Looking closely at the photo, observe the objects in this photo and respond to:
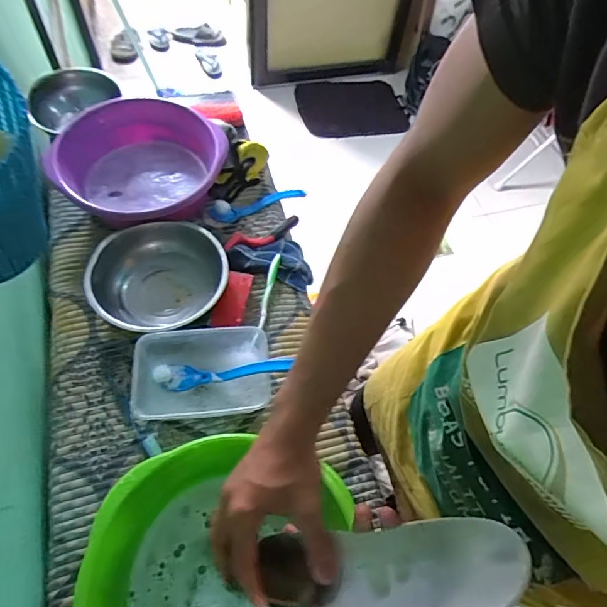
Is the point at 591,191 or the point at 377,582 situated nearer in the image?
the point at 591,191

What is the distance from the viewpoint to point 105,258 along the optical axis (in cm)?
69.8

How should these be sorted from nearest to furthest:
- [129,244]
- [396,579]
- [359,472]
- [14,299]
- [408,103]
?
[396,579]
[14,299]
[359,472]
[129,244]
[408,103]

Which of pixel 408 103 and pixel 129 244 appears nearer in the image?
pixel 129 244

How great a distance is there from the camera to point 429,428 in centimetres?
48.6

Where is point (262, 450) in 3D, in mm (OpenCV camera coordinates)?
(-37, 134, 397)

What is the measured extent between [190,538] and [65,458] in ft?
0.672

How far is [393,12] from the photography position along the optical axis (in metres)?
2.236

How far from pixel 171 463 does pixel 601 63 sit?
485mm

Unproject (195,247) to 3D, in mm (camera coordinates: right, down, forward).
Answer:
(-182, -93, 734)

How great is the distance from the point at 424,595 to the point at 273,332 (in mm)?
420

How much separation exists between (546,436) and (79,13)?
2.302 m

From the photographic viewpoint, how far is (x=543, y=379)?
0.237 meters

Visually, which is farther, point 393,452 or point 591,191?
point 393,452

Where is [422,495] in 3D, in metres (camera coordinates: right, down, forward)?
(0.150, 0.242, 0.551)

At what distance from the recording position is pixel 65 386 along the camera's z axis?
616 mm

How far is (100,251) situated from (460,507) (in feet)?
1.960

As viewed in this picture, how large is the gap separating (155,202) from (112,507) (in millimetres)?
492

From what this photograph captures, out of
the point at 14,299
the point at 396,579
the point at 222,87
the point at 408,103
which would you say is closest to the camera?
the point at 396,579

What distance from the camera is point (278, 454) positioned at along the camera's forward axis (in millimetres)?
391

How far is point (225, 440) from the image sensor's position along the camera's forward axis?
1.640 feet

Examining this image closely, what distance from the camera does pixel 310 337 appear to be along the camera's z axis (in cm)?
39.6

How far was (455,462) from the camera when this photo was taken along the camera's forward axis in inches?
16.83
